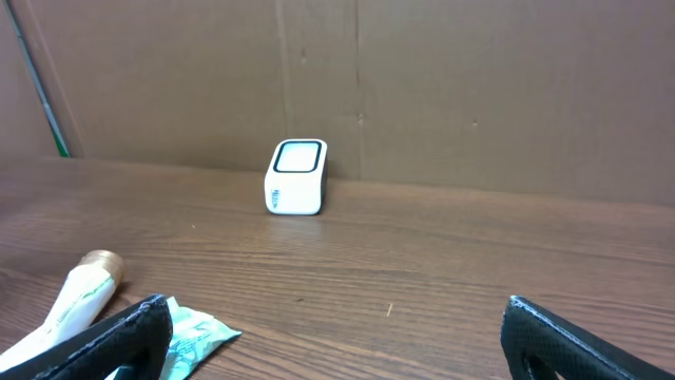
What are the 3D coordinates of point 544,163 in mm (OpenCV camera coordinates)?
(342, -41, 553)

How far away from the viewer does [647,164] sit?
0.508 metres

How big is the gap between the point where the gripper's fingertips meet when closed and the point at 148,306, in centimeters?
4.8

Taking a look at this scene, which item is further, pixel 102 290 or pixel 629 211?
pixel 629 211

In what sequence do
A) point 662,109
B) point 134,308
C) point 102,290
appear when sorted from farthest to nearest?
point 662,109 → point 102,290 → point 134,308

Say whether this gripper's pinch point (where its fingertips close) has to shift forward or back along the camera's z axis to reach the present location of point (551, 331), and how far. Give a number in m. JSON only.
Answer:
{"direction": "back", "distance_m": 0.022}

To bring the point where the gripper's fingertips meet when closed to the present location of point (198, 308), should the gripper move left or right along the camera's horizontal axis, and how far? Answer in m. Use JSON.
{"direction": "left", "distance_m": 0.145}

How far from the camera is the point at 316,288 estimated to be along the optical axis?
1.261ft

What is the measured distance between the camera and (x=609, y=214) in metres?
0.497

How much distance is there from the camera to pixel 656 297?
0.345 m

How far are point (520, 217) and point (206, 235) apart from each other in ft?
1.516

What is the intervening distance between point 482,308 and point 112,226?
0.543 m

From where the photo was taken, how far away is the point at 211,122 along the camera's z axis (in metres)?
0.737

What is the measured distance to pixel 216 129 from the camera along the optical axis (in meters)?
0.739

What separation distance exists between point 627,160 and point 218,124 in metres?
0.732

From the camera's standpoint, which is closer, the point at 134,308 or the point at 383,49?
the point at 134,308

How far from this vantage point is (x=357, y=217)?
0.528 meters

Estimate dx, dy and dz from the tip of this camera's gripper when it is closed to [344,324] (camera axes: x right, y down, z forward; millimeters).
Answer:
(10, 98, 239)

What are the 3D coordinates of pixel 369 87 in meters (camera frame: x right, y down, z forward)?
(0.061, -0.176, 0.594)

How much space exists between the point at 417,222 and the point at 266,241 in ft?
0.722

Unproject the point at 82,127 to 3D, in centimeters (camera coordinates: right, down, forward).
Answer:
(-67.7, -16.5, 91.1)

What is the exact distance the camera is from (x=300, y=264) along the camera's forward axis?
16.82 inches

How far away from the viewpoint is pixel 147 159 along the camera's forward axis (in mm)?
864

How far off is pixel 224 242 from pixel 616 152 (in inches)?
23.60

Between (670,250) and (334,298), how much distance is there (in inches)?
16.23

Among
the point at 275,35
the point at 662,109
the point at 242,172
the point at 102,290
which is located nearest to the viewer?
the point at 102,290
